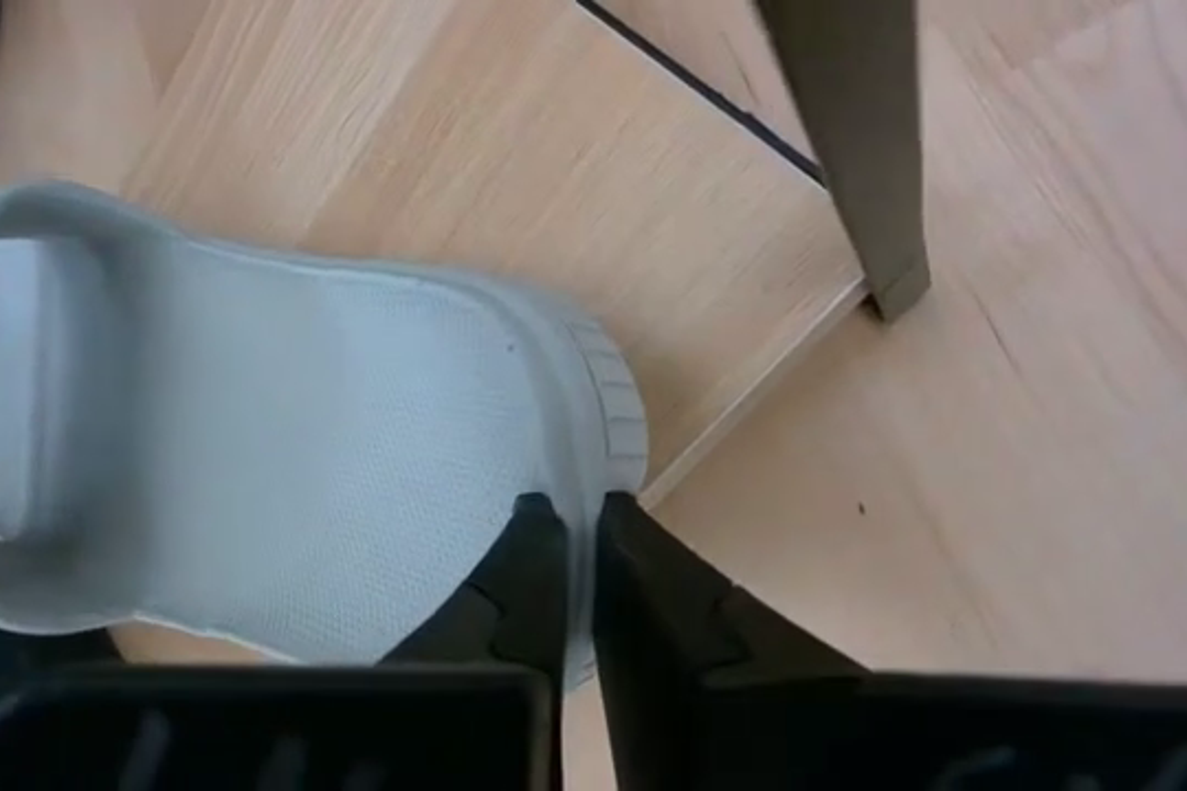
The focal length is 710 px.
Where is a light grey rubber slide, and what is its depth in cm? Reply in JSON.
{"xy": [238, 429], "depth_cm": 16.5}
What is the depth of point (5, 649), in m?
0.201
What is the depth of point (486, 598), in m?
0.070
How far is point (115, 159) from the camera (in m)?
0.344
